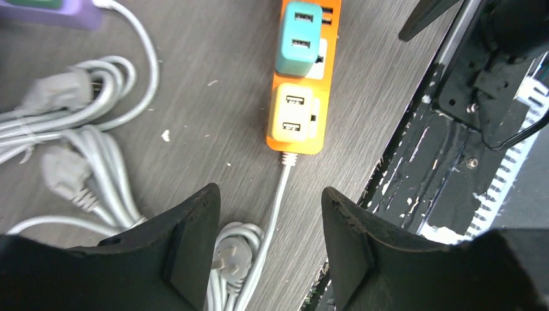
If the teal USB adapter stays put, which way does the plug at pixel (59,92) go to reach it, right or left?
right

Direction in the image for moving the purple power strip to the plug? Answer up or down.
down

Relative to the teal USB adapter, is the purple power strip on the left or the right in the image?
left

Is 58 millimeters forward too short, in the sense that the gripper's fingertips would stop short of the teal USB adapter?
yes

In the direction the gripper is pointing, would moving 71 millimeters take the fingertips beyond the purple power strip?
no

